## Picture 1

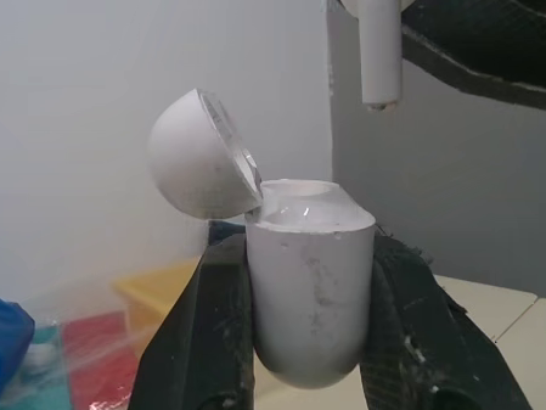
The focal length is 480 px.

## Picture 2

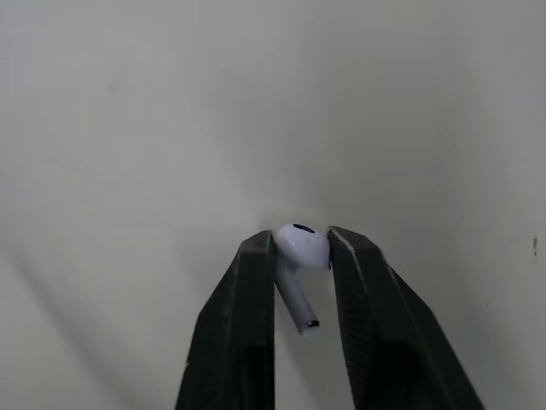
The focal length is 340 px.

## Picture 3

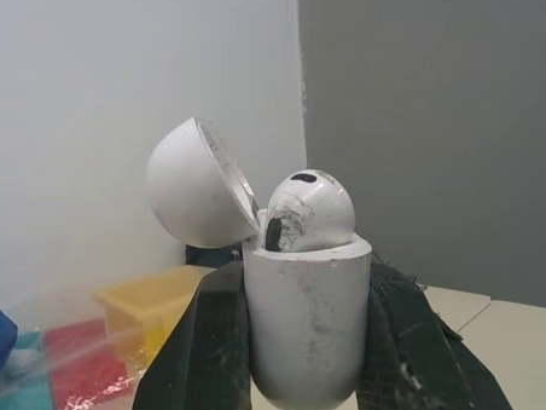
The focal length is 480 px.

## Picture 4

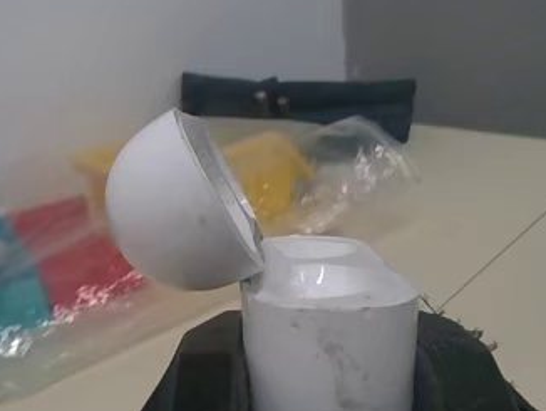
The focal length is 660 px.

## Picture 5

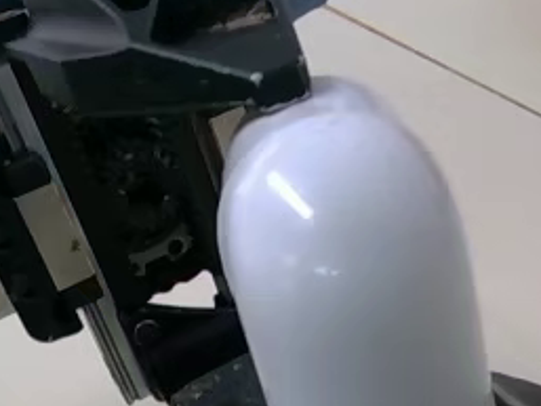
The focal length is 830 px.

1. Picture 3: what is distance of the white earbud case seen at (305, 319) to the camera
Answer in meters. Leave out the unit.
0.070
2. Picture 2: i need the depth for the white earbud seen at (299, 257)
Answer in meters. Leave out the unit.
0.092
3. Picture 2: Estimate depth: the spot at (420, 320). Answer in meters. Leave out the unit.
0.065
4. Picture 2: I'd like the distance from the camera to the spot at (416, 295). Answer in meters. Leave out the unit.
0.069
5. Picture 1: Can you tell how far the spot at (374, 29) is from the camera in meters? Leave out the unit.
0.075
